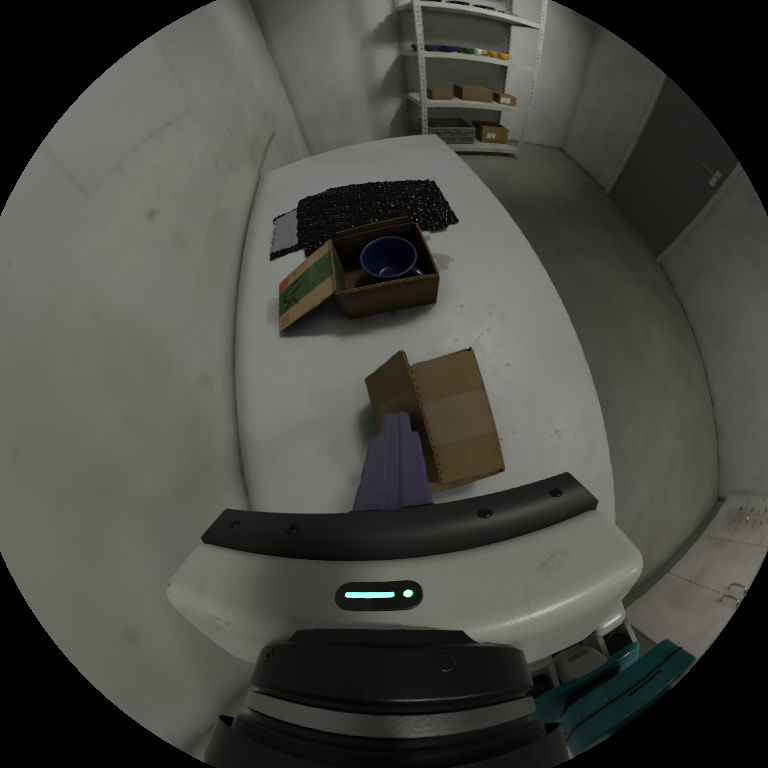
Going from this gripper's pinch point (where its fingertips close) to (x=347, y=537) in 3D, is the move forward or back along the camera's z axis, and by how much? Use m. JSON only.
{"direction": "back", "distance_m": 0.143}

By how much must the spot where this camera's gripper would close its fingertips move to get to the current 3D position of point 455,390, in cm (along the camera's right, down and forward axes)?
(6.5, -2.8, 5.4)

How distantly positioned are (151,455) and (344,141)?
253.9 cm

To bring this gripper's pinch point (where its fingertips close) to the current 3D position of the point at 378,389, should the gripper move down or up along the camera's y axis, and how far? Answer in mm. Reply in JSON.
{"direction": "up", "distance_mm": 29}

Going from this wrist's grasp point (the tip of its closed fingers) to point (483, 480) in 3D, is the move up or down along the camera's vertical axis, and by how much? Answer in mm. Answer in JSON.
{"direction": "down", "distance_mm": 98}

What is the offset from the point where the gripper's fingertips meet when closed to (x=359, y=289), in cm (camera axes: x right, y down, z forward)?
(-4.1, -15.4, 9.8)

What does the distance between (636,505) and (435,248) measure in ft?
5.17

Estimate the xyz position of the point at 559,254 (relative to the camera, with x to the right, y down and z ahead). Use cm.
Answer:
(104.3, -77.0, 110.8)

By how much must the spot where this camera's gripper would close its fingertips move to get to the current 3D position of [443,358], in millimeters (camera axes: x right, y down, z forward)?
(54, -62, 64)

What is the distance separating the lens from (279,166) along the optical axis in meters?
0.75

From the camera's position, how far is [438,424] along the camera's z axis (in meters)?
0.25

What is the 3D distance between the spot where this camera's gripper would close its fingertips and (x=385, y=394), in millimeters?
40

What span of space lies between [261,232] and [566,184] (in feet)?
7.95

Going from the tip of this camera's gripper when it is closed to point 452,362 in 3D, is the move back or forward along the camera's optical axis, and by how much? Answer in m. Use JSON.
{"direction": "forward", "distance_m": 0.062}

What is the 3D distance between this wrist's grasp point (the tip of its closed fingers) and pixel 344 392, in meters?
0.17

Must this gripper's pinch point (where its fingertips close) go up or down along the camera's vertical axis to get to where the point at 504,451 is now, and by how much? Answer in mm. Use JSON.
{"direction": "down", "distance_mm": 60}

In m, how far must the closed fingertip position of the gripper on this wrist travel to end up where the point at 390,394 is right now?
0.03

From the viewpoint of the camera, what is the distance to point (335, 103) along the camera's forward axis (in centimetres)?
106.6

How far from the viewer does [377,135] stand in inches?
57.10

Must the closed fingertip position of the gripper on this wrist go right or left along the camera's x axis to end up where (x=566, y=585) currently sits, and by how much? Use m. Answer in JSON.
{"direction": "right", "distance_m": 0.027}
